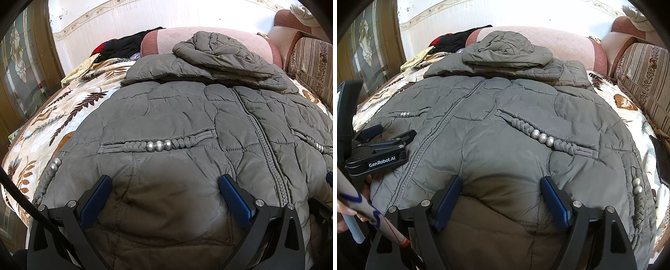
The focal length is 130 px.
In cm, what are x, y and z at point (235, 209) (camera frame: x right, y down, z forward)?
(4.6, 4.7, 6.7)

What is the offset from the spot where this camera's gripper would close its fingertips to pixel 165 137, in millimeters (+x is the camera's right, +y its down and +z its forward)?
(1, -36, 8)

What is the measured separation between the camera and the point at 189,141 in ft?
0.425

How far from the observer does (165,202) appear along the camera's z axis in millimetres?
88

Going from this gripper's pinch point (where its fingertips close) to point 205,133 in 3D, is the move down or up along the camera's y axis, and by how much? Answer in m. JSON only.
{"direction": "up", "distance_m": 0.040}

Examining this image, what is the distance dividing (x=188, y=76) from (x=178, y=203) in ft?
0.763

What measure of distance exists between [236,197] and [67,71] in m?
1.425

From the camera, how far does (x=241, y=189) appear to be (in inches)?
2.92

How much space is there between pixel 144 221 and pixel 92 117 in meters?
0.170

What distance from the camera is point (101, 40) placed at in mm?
691

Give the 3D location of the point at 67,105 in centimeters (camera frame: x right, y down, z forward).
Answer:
(-31.4, -10.5, 30.9)

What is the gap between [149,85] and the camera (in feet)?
0.790

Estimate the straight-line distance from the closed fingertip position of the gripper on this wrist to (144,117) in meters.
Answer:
0.078

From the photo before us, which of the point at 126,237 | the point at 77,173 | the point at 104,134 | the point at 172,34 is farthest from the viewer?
the point at 172,34

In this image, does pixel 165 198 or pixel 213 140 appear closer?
pixel 165 198

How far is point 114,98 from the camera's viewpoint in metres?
0.218

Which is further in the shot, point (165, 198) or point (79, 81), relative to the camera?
point (79, 81)

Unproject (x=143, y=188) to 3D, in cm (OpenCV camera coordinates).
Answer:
(-1.9, 4.1, 9.9)

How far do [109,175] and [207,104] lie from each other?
15.7 cm

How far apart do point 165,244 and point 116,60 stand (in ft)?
2.455

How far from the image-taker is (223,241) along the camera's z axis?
0.194ft

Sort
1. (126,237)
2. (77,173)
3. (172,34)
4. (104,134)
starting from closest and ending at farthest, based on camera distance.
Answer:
(126,237), (77,173), (104,134), (172,34)

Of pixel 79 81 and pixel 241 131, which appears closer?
pixel 241 131

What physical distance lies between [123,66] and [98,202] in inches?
24.63

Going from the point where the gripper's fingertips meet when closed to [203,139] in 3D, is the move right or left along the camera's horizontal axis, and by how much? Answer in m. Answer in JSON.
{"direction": "right", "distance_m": 0.040}

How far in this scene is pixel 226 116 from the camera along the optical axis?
15.0 cm

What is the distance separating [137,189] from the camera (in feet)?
0.325
